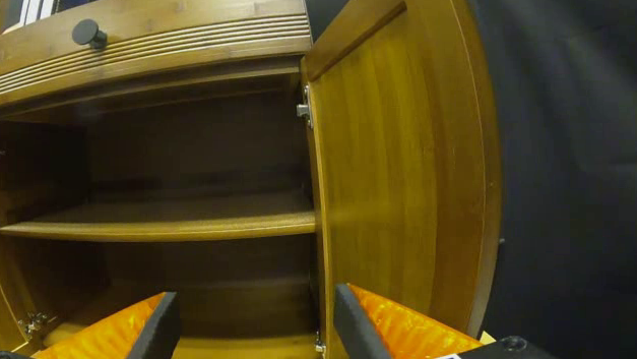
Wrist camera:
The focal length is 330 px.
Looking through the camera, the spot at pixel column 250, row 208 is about 559mm away.
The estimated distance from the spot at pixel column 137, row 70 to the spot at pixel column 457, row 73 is 392mm.
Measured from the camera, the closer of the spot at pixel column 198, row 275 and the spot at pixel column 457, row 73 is the spot at pixel column 457, row 73.
